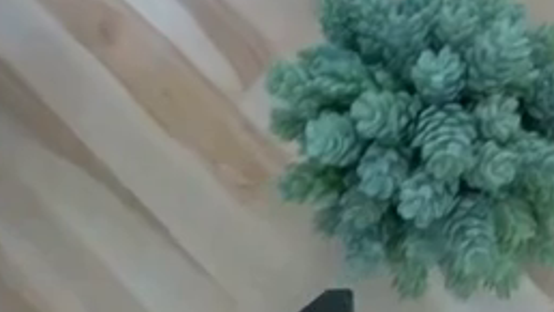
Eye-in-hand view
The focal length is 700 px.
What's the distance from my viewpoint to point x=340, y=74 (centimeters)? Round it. About 28 cm
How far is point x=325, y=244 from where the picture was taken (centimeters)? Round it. About 41 cm
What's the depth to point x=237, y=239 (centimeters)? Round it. About 43 cm
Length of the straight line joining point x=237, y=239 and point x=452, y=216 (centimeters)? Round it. About 20 cm
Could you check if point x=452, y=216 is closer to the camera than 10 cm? No
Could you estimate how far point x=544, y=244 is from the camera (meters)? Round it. About 0.28 m
